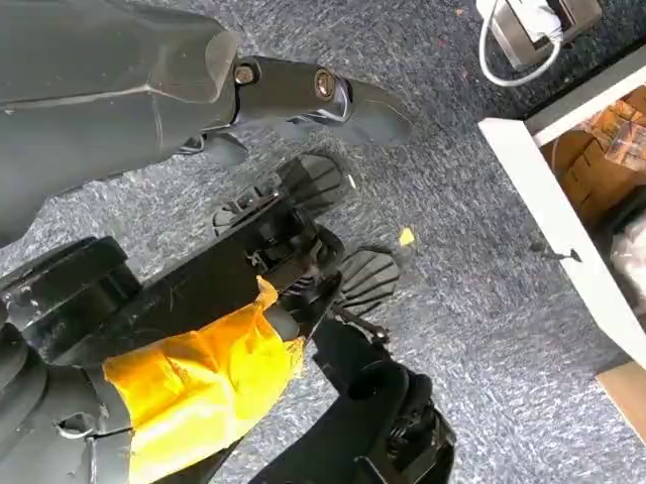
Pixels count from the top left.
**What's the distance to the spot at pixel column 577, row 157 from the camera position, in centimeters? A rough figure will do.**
67

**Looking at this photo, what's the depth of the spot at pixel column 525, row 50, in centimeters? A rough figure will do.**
64

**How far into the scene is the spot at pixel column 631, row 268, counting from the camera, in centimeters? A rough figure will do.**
63

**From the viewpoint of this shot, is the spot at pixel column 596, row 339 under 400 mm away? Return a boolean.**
False

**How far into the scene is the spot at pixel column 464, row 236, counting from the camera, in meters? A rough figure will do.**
0.75

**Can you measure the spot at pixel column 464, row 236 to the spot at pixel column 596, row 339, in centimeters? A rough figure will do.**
31

